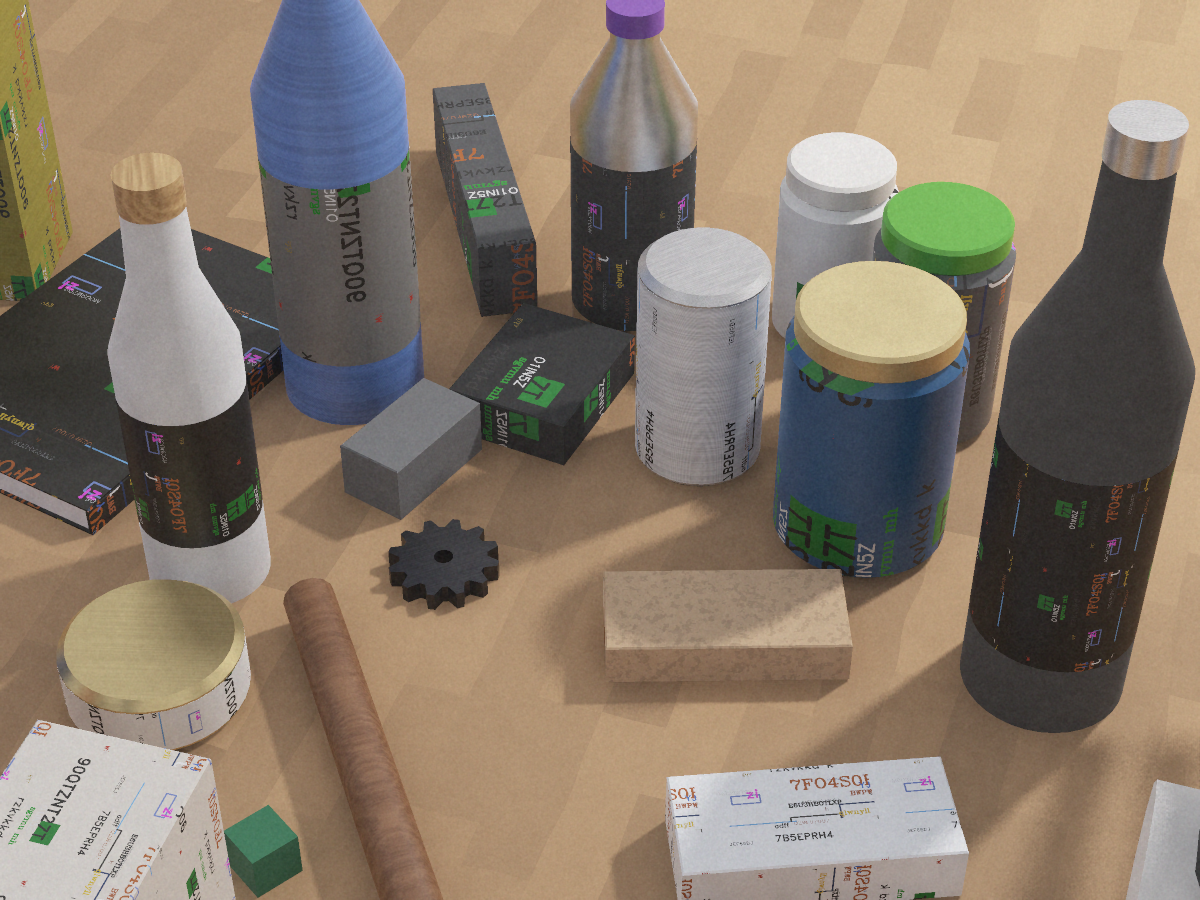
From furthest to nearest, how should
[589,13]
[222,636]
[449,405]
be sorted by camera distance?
[589,13]
[449,405]
[222,636]

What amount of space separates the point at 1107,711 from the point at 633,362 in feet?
1.090

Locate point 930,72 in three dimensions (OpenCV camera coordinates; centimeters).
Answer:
(22.1, -25.3, 142.3)

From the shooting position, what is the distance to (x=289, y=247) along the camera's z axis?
1.074m

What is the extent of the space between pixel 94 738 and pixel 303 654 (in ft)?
0.994

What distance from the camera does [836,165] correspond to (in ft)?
3.709

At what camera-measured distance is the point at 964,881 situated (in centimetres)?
90.7

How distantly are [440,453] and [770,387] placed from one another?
7.65 inches

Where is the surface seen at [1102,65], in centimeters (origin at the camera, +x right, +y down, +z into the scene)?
(33.8, -25.9, 143.0)

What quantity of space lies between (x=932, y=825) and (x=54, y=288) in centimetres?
60.2

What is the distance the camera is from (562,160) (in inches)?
52.73

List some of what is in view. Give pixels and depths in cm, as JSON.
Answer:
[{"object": "block", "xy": [411, 448], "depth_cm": 107.4}, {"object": "can", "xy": [701, 355], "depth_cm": 104.1}]

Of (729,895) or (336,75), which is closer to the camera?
(729,895)

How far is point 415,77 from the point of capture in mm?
1417

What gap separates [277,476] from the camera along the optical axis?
1.107m

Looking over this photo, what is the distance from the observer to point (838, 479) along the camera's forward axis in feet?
3.298

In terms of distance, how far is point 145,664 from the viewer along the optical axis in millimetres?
956

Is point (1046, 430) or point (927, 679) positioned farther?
point (927, 679)
